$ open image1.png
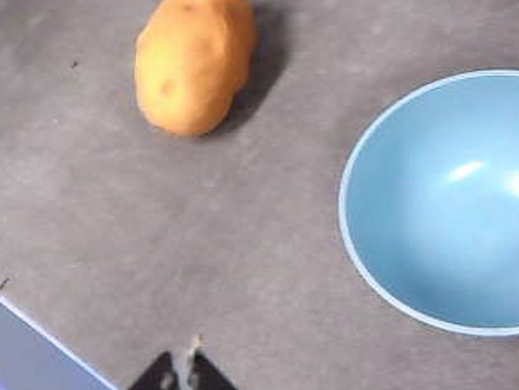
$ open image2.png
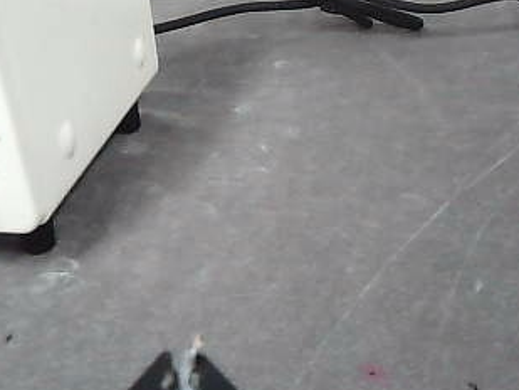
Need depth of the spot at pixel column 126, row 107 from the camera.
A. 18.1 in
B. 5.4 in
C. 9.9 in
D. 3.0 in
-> A.
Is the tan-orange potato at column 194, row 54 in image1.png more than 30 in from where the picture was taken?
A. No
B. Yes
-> A.
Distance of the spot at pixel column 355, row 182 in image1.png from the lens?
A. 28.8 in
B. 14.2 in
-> B.
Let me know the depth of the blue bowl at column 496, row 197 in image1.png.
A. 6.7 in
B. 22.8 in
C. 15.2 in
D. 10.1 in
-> C.
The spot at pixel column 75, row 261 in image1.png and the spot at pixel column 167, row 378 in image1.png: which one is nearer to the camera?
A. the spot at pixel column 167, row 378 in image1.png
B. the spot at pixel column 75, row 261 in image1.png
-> A.
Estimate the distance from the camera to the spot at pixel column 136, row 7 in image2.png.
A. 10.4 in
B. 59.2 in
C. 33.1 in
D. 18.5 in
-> D.
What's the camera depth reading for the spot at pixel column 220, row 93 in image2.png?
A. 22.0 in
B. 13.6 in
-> A.
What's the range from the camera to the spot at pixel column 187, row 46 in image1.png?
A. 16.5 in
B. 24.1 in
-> A.
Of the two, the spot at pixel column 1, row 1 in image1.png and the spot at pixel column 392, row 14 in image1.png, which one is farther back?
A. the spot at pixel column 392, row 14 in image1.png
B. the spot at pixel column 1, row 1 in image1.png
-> B.
